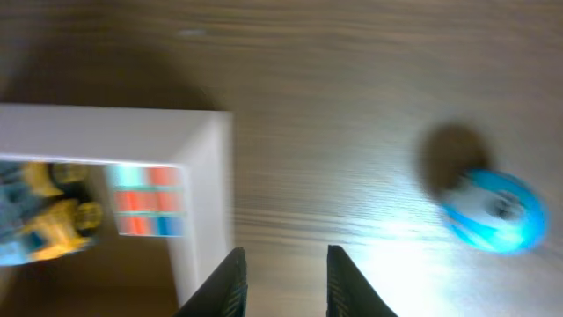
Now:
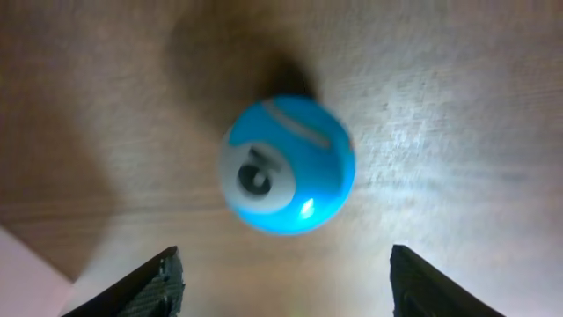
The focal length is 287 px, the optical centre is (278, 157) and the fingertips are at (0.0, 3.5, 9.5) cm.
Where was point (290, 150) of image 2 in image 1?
[525, 201]
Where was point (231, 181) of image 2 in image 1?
[476, 207]
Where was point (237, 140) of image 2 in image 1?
[486, 186]
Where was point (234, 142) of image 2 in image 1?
[484, 186]
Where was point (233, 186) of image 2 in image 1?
[479, 210]
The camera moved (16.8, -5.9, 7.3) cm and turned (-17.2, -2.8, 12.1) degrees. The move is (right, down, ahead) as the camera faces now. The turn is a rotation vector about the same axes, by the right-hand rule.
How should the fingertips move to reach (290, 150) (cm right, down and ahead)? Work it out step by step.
Match in image 1: (525, 201)
Lens distortion: small
Without the rotation = (525, 201) rotated by (17.2, 2.8, -12.1) degrees = (552, 56)
Parallax in x = 552 − 290 = 262 px
Pixels from centre = 552 − 278 = 274 px
Depth = (focal length × move right − pixels from centre × move ahead) ÷ parallax = (287 × 16.8 − 274 × 7.3) ÷ 262 = (4821.6 − 2000.2) ÷ 262 = 2821.4 ÷ 262 = 10.8 cm
Right of the camera = (x − centre x) × depth ÷ focal length = (290 − 278) × 10.8 ÷ 287 = 0.5 cm
Down from the camera = (y − centre y) × depth ÷ focal length = (150 − 157) × 10.8 ÷ 287 = -0.3 cm
From the fingertips = (right, down, depth) − fingertips = (0.5, -0.3, 10.8) − (0.0, 3.5, 9.5) = (0.5, -3.8, 1.3) cm
If I closed now, would that point be between the fingertips? no
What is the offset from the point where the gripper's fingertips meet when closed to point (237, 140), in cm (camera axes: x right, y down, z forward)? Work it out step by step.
Match in image 1: (486, 186)
Lens distortion: small
Without the rotation = (486, 186) rotated by (17.2, 2.8, -12.1) degrees = (509, 49)
Parallax in x = 509 − 237 = 272 px
Pixels from centre = 509 − 278 = 231 px
Depth = (focal length × move right − pixels from centre × move ahead) ÷ parallax = (287 × 16.8 − 231 × 7.3) ÷ 272 = (4821.6 − 1686.3) ÷ 272 = 3135.3 ÷ 272 = 11.5 cm
Right of the camera = (x − centre x) × depth ÷ focal length = (237 − 278) × 11.5 ÷ 287 = -1.6 cm
Down from the camera = (y − centre y) × depth ÷ focal length = (140 − 157) × 11.5 ÷ 287 = -0.7 cm
From the fingertips = (right, down, depth) − fingertips = (-1.6, -0.7, 11.5) − (0.0, 3.5, 9.5) = (-1.6, -4.2, 2.0) cm
If I closed now, would that point be between the fingertips? no
